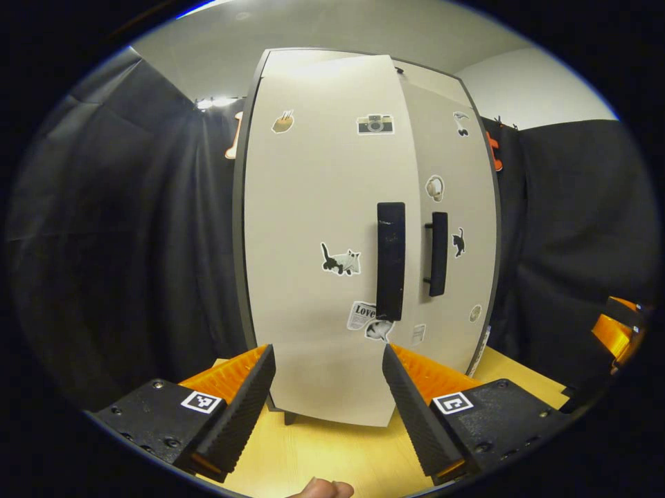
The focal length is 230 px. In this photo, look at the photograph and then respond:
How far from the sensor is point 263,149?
10.91 inches

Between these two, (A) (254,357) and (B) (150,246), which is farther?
(B) (150,246)

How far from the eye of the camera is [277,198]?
0.924 ft

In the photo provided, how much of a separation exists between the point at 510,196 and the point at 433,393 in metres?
1.33

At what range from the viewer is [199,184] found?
0.80 m

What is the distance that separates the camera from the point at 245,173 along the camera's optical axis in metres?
0.29

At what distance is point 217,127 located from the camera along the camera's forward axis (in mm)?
784

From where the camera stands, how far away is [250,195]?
285mm

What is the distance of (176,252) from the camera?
2.367 feet

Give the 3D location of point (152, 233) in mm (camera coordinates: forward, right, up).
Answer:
(590, -632, 64)

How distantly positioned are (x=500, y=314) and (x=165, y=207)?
183.6cm

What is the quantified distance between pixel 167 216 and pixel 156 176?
194 mm

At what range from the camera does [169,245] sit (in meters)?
0.69

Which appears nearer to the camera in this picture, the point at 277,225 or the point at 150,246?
the point at 277,225

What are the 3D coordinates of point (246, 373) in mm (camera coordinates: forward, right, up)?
(99, -48, -79)

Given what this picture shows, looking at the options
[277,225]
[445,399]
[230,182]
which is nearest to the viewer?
[445,399]

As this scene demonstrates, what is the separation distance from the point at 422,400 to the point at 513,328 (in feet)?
5.16
